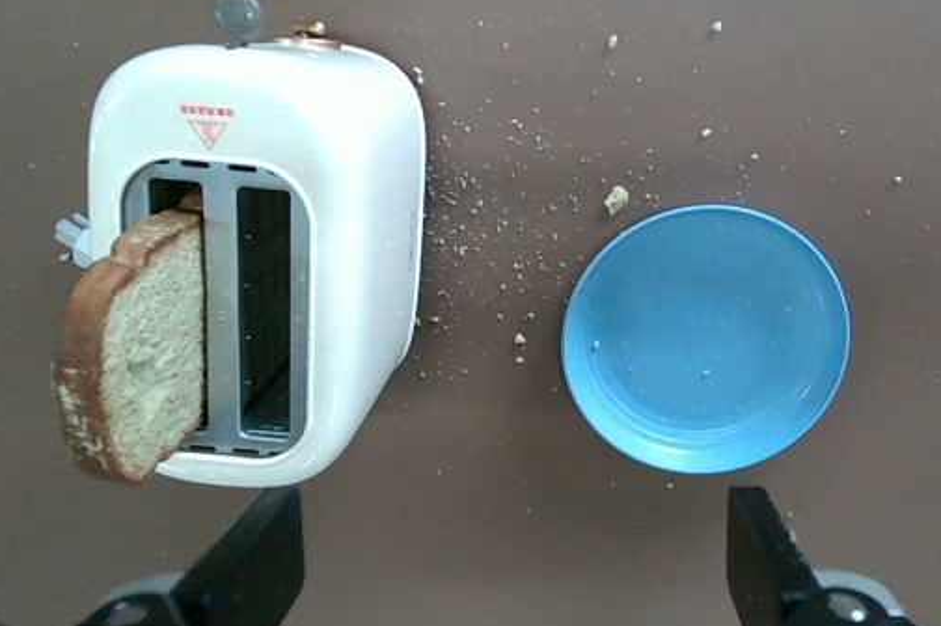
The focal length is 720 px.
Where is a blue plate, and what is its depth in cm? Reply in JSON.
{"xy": [709, 328], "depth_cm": 51.1}
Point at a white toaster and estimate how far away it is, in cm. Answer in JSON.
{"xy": [293, 136], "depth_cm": 32.2}
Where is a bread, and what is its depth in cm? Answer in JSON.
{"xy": [129, 369], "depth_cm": 29.5}
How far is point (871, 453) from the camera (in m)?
0.540
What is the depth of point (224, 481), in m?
0.363
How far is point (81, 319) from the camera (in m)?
0.272
